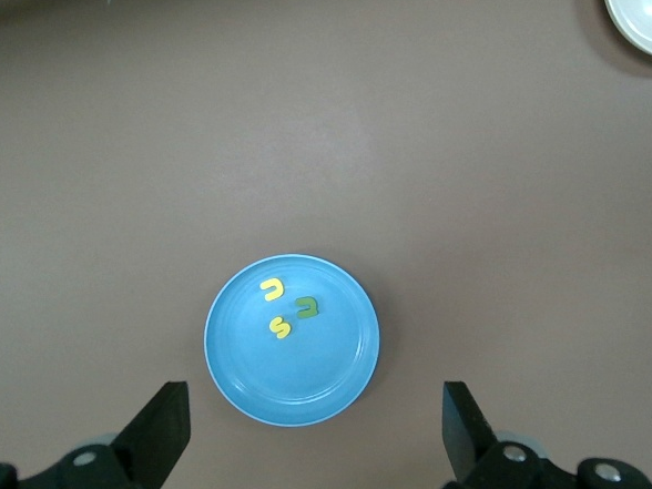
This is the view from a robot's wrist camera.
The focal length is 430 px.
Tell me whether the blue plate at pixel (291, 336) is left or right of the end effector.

Left.

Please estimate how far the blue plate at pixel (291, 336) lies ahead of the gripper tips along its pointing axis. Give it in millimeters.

330 millimeters.

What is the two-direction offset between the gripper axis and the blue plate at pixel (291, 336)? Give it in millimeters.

Left by 53 millimeters, then down by 94 millimeters.

